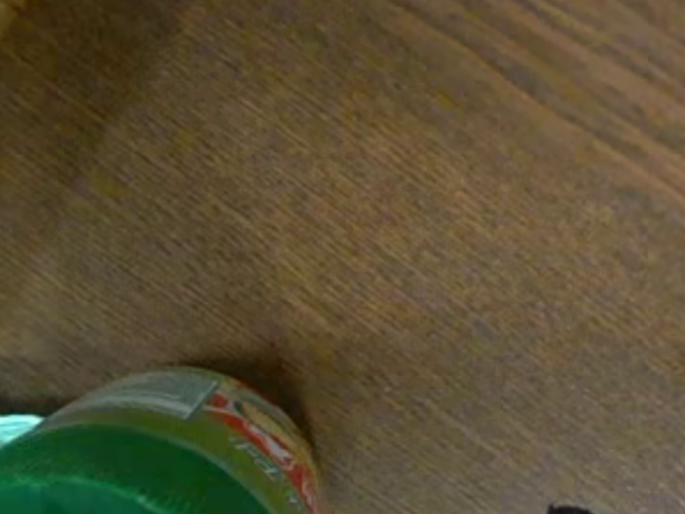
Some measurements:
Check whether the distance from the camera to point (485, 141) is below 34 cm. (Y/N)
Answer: Y.
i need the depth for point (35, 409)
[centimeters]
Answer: 17.3 cm.
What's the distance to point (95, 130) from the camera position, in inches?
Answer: 6.8 in.
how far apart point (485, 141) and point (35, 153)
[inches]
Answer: 4.1 in.
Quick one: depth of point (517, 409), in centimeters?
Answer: 17.5 cm.
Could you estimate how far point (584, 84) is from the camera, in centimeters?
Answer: 17.3 cm.
